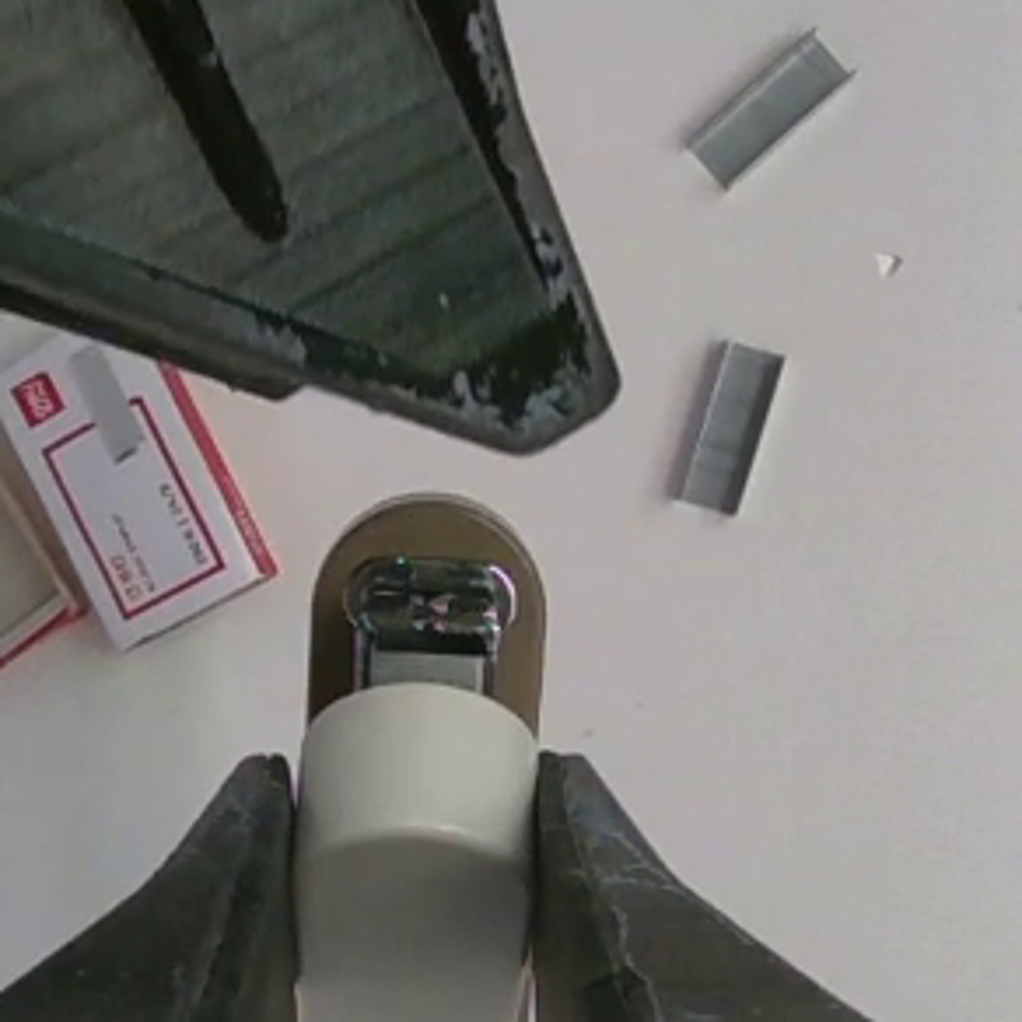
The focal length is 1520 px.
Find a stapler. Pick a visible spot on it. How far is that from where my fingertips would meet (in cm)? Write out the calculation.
Where the fingertips would meet: pixel (418, 790), depth ≈ 14.9 cm
Stapler: pixel (418, 621), depth ≈ 16.5 cm
Forward = object depth − fingertip depth = 16.5 − 14.9 = 1.6 cm
Right of the fingertips ≈ 0.0 cm
Down from the fingertips ≈ -1.7 cm
Total distance = √(forward² + right² + down²) = √(1.6² + 0.0² + (-1.7)²) = 2.3 cm
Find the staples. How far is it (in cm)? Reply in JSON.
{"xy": [726, 425], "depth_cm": 32.1}
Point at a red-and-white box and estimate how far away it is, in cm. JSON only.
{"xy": [134, 488], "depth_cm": 33.1}
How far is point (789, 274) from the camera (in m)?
0.317
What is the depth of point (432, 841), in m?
0.124
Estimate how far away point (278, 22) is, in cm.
11.5
